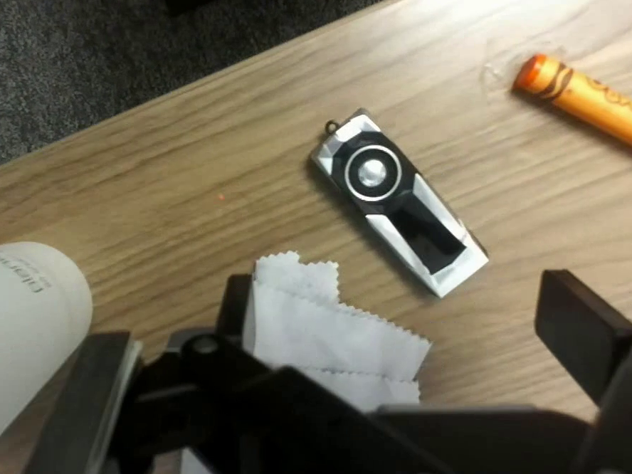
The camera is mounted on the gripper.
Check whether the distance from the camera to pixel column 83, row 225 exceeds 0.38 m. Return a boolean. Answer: false
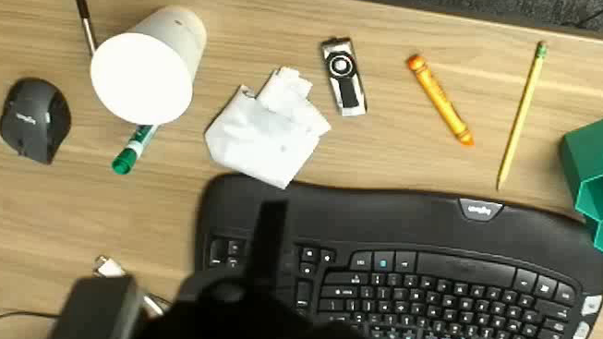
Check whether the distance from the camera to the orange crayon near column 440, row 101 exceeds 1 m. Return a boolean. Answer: false
